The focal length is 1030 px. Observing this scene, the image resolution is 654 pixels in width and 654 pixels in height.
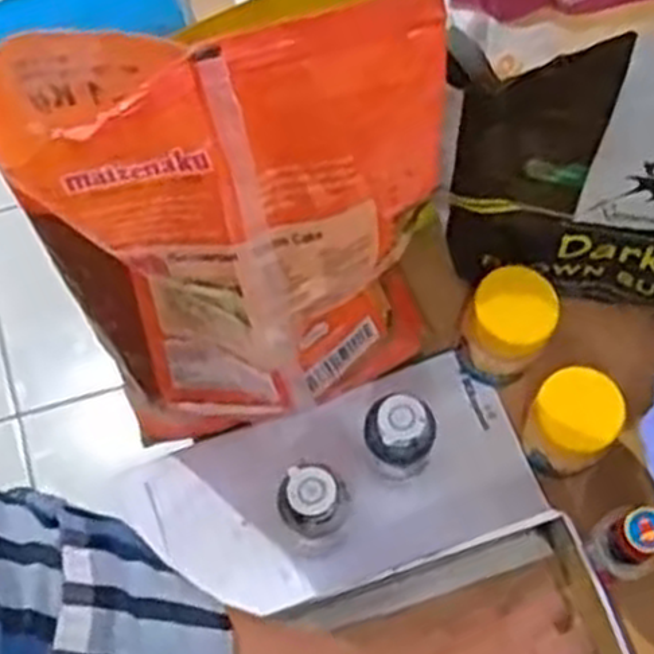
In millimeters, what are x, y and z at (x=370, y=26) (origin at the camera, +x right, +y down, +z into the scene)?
(16, -103, 363)

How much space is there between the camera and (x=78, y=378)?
155.2 cm

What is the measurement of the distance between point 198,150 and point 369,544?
0.262 m

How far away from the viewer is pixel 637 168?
1.577 ft

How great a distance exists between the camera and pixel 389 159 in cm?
39.1

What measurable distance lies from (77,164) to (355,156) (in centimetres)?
9.9

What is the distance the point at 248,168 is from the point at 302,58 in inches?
1.72

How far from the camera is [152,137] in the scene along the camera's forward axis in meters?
0.365

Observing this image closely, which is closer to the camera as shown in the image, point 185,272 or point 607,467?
point 185,272

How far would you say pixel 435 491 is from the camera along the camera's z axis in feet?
1.820

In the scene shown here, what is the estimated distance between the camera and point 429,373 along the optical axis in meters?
0.579

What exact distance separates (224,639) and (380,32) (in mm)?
225

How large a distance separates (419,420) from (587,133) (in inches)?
6.08

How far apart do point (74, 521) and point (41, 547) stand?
0.023 m

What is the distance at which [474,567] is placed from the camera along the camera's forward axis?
0.524 metres

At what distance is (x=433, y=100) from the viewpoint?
38.1 cm

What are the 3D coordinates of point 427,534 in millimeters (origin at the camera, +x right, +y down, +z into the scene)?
(54, 112, 545)

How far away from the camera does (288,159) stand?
38.5 cm

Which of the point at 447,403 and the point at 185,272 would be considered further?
the point at 447,403

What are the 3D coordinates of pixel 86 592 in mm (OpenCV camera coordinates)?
(-82, 92, 356)
